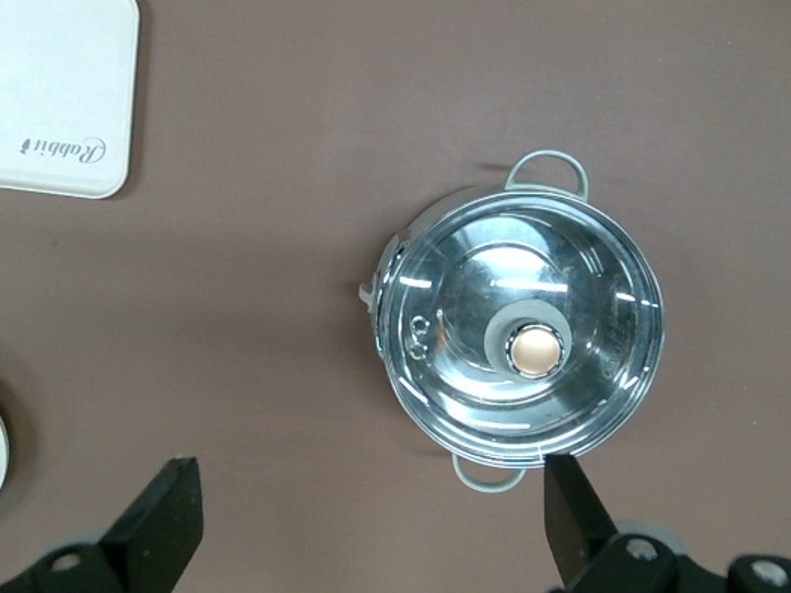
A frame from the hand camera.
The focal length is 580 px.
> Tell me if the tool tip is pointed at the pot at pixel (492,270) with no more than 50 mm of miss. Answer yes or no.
No
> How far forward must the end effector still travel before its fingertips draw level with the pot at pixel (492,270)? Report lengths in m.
0.427 m
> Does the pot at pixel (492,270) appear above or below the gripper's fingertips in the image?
Above
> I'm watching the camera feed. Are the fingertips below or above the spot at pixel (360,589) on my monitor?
Above
